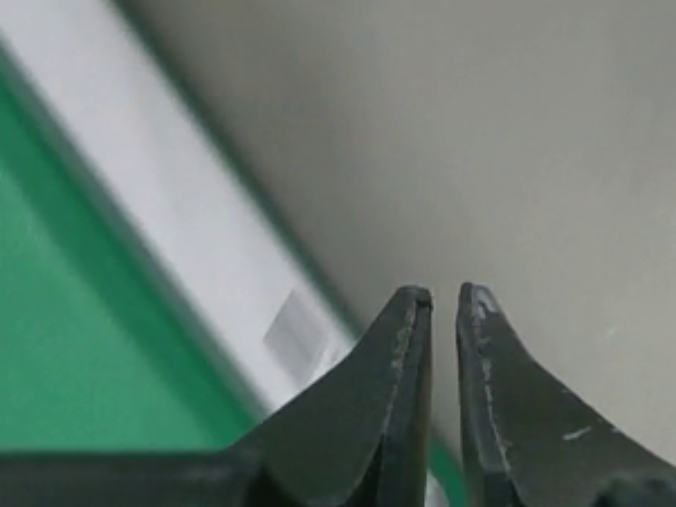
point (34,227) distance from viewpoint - 0.17 m
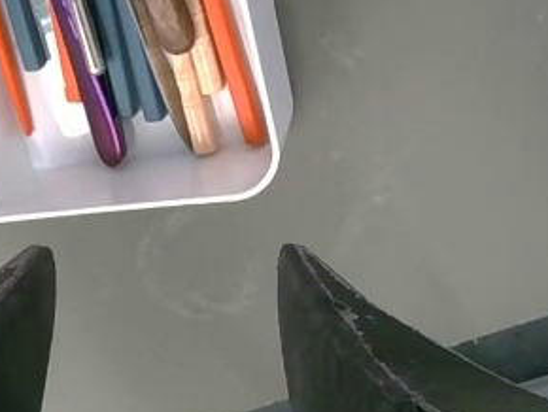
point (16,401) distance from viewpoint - 0.11 m
